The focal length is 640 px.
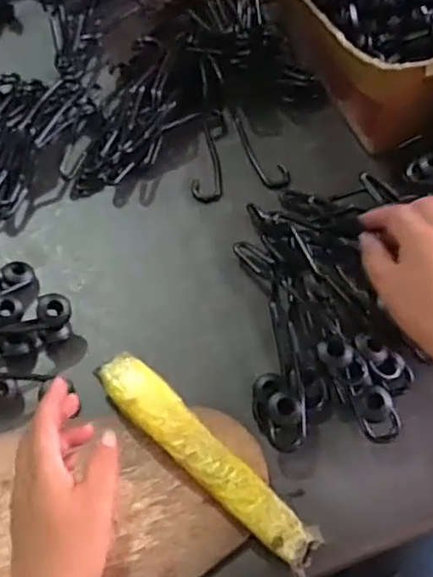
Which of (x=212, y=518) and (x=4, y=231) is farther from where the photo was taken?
(x=4, y=231)

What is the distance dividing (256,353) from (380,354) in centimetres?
11.8

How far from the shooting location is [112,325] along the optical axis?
673 millimetres

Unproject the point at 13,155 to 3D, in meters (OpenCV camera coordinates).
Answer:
(-0.244, -0.159, 0.747)

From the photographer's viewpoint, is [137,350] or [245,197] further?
[245,197]

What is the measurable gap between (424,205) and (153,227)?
32.2 cm

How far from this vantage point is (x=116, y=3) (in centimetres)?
97.8

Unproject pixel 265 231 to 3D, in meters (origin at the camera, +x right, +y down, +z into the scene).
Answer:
(0.053, -0.063, 0.705)

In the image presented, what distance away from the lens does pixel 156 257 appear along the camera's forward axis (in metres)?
0.722

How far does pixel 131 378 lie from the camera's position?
583mm

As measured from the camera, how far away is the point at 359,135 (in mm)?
780

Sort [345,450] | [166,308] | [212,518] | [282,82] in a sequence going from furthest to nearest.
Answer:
[282,82] > [166,308] > [345,450] > [212,518]

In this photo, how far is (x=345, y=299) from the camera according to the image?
2.072 ft

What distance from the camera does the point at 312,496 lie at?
600mm

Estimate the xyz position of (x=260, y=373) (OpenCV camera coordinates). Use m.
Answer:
(0.042, 0.082, 0.619)

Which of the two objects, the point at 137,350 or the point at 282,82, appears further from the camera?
the point at 282,82

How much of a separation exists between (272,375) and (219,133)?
0.343 m

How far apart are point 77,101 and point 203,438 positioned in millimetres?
463

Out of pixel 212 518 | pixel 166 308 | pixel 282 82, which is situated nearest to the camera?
pixel 212 518

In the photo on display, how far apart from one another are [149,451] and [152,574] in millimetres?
104

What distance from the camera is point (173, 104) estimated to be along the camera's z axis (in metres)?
0.773

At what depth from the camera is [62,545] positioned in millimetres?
420

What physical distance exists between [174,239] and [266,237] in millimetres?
108
